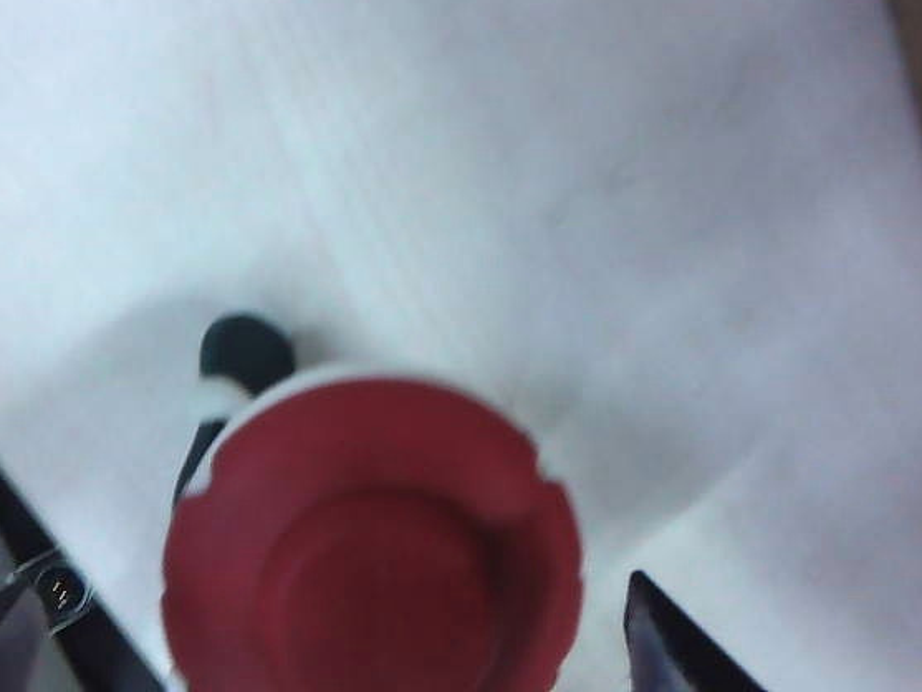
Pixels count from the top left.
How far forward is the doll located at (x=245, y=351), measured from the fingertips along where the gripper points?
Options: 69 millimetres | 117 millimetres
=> 69 millimetres
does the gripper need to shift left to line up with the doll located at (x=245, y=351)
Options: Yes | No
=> Yes
